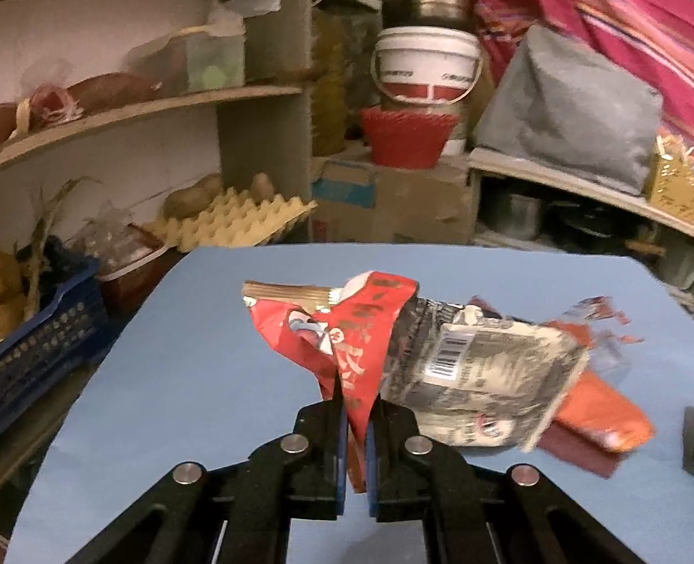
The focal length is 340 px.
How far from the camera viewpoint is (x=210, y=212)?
0.693m

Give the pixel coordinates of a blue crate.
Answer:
[5,352]

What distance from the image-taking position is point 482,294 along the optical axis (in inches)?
13.71

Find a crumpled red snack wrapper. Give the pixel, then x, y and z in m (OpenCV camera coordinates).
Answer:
(350, 329), at (0.001, 0.015, 0.104)

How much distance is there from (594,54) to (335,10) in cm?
73.4

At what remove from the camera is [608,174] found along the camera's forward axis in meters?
0.620

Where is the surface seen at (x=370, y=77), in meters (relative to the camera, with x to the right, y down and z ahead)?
(0.066, -0.610, 0.891)

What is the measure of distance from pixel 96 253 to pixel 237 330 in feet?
0.955

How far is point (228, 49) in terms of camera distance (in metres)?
0.474

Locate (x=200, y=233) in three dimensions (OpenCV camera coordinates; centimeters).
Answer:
(-27.8, -9.3, 60.6)

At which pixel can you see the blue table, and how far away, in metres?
(200, 340), 0.294 metres

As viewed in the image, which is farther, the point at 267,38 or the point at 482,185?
the point at 482,185

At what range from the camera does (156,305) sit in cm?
34.2

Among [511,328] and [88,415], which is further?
[88,415]

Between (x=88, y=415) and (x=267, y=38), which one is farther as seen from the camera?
(x=267, y=38)

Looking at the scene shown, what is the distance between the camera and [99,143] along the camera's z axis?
48.1 cm

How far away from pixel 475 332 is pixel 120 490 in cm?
24.0

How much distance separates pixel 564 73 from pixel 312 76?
58.8 centimetres

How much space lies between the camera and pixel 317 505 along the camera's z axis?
6.2 centimetres

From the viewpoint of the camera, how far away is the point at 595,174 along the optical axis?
644 millimetres
